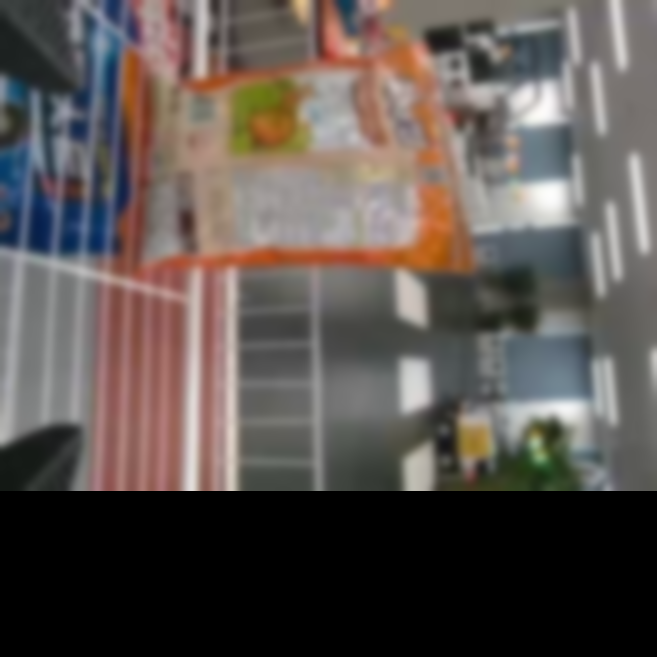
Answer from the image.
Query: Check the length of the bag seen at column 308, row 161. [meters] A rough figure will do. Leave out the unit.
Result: 0.20
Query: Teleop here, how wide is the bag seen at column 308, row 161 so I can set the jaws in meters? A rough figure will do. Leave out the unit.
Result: 0.14
